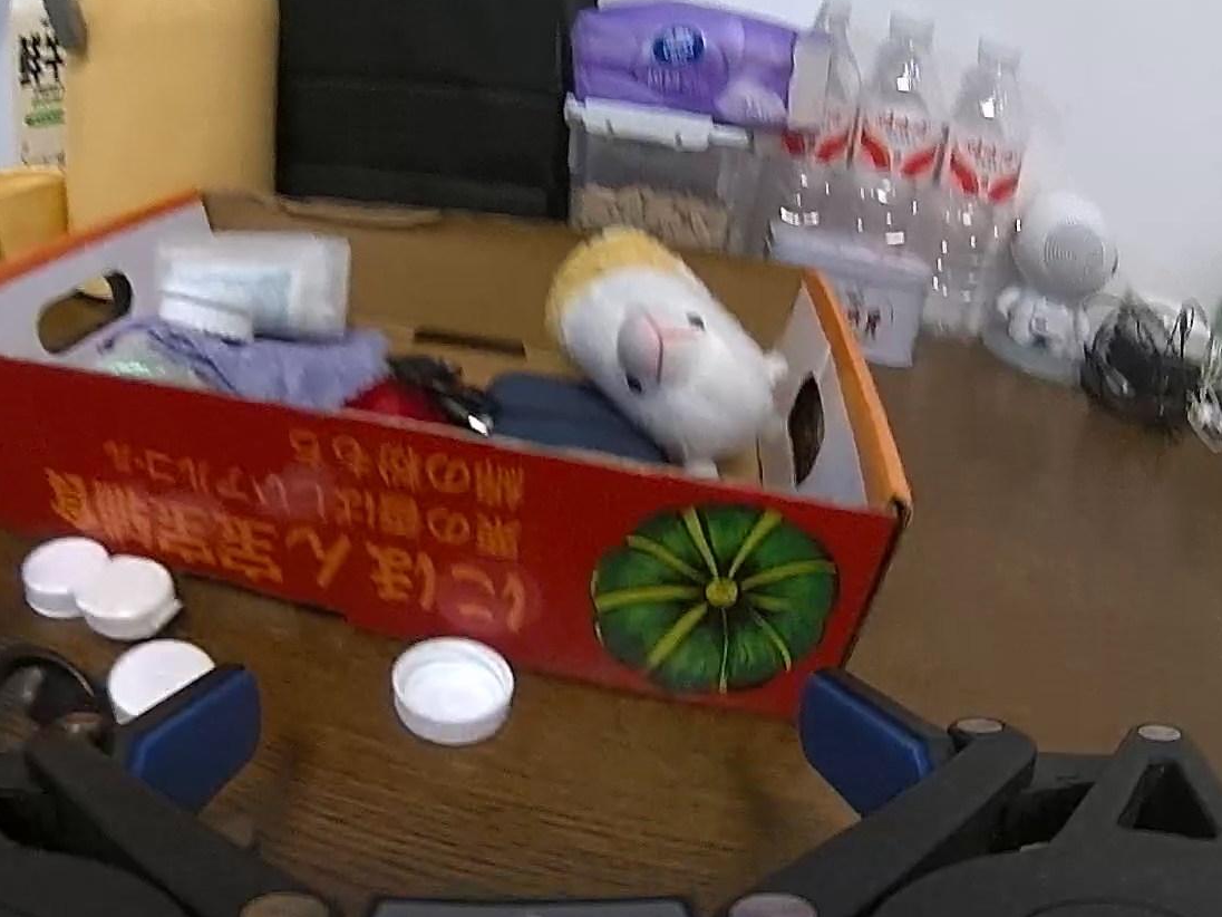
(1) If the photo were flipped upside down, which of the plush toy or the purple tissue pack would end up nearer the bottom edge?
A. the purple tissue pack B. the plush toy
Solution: A
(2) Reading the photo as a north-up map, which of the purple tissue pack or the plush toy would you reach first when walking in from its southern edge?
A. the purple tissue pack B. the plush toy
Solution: B
